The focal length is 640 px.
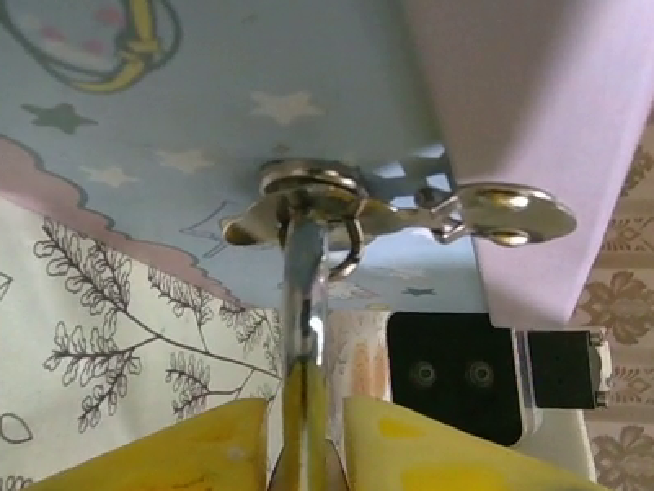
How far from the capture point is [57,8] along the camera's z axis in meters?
0.048

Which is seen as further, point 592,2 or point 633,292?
point 633,292

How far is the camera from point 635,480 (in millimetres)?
601

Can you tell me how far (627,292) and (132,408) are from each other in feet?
1.972

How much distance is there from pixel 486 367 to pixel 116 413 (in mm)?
120

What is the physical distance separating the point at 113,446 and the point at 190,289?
0.036 meters

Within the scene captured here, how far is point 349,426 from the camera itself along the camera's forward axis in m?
0.082

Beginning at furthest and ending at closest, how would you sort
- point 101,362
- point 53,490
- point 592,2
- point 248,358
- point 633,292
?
point 633,292, point 248,358, point 101,362, point 53,490, point 592,2

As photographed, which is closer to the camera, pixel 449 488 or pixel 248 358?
pixel 449 488

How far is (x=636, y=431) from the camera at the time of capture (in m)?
0.606

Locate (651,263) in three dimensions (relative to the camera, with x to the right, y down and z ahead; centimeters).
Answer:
(30.8, 1.6, 61.9)

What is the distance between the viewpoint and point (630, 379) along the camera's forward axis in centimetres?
61.2

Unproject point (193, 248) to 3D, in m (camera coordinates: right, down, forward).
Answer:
(-0.023, 0.000, 0.109)

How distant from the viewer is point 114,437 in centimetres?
10.8

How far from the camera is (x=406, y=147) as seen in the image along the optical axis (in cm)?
7.0

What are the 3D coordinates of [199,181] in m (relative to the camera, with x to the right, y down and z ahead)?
(-0.016, -0.008, 0.081)

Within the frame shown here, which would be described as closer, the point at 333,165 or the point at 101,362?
the point at 333,165

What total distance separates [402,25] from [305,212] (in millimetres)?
33

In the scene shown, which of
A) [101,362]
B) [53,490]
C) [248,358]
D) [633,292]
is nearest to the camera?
[53,490]

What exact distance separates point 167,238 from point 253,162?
0.035 meters

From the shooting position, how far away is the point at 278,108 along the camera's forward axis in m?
0.063

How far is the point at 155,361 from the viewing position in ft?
0.395

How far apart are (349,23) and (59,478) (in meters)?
0.057
